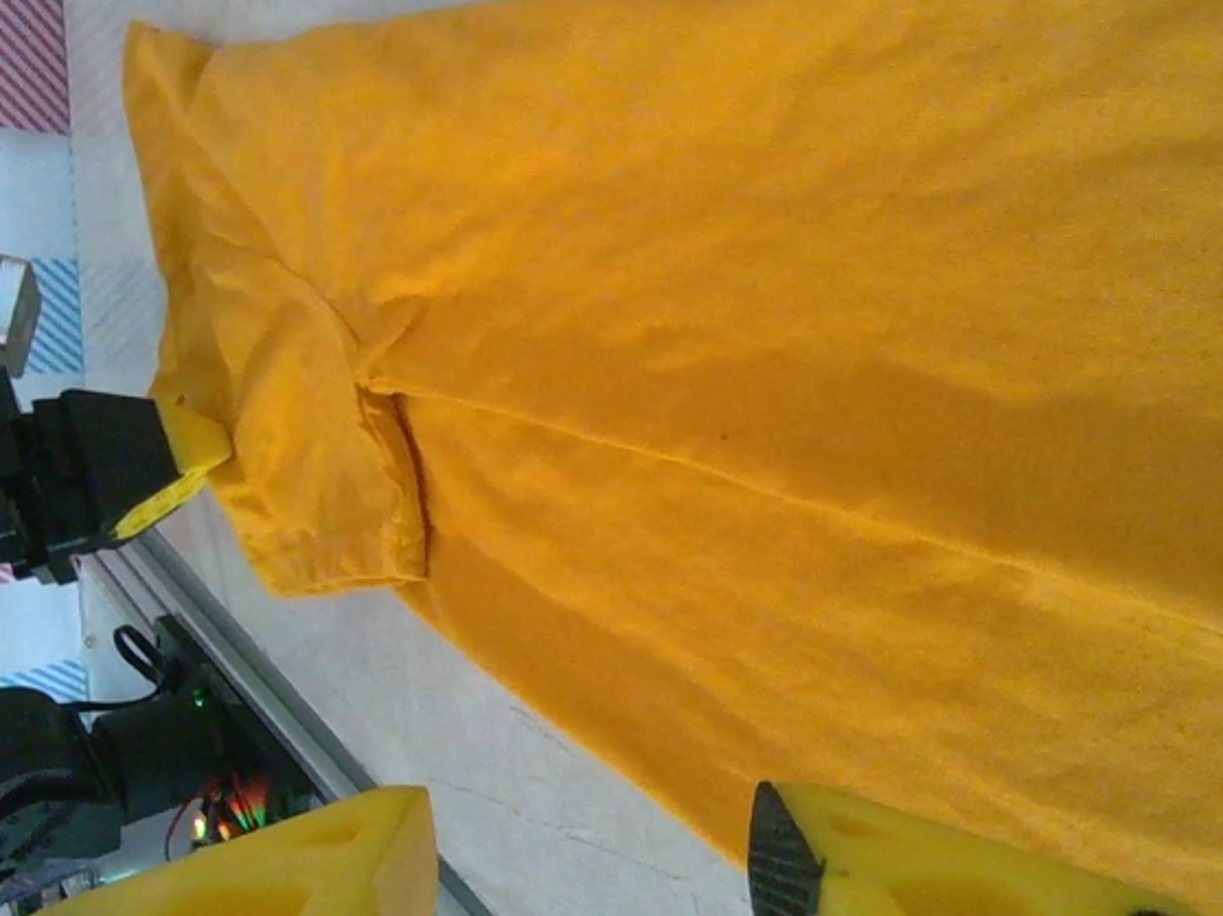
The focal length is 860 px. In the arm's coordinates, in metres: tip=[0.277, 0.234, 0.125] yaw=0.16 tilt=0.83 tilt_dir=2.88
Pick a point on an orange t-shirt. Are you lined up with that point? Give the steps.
Orange t-shirt: pixel (766, 371)
Spot straight below the gripper: (988, 616)
Error right in the picture ≈ -0.052 m
Error up in the picture ≈ 0.049 m
Picture right, in the arm's axes = (cos(yaw), sin(yaw)) = (cos(0.16), sin(0.16)) = (0.987, 0.159)
Picture up, in the arm's axes = (-sin(yaw), cos(yaw)) = (-0.159, 0.987)
Move = error right × picture right + error up × picture up = -0.052 × (0.987, 0.159) + 0.049 × (-0.159, 0.987) = (-0.059, 0.040) m
Target = tip + move = (0.277, 0.234) + (-0.059, 0.040) = (0.218, 0.274) m
Distance to move = √((-0.059)² + 0.040²) = 0.071 m
Lined up (within 0.02 m)? 0.071 ≥ 0.02, so no
